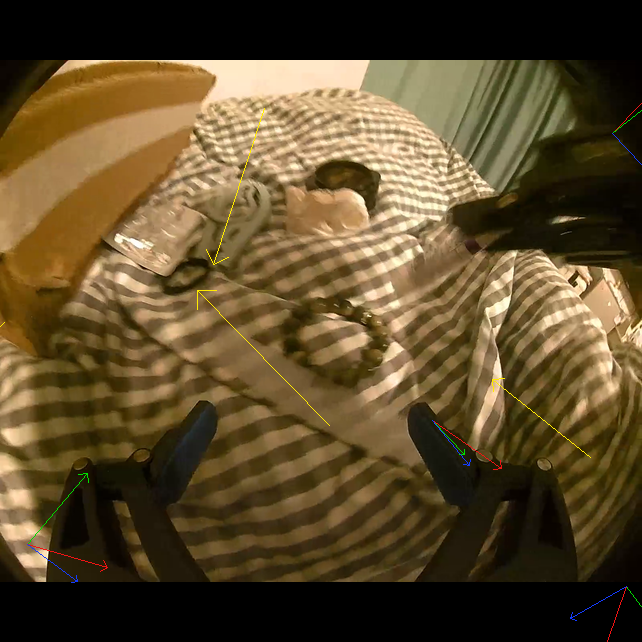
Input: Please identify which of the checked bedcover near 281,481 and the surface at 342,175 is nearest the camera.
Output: The checked bedcover near 281,481
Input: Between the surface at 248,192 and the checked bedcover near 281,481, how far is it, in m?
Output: ~0.257 m
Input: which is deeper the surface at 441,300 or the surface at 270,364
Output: The surface at 441,300
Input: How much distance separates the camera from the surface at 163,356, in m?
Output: ~0.144 m
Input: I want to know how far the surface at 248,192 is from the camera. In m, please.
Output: ~0.223 m
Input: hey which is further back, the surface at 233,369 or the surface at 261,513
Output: The surface at 233,369
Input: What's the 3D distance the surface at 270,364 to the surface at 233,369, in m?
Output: ~0.024 m
